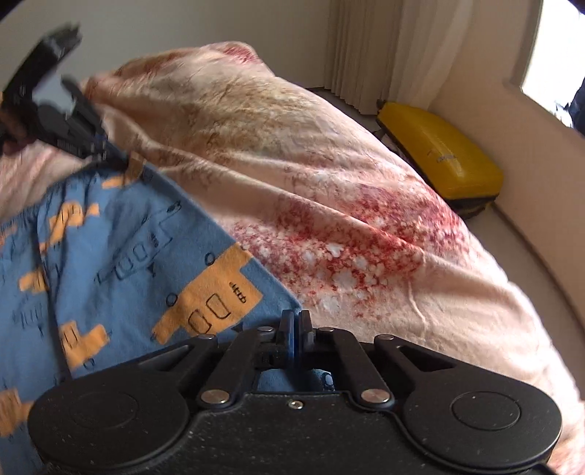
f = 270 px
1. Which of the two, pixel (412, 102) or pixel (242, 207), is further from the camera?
Pixel (412, 102).
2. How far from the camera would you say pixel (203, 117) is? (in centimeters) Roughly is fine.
27 cm.
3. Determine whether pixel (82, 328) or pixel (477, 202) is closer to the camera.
Pixel (82, 328).
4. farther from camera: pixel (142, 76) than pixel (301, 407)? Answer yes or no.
Yes.
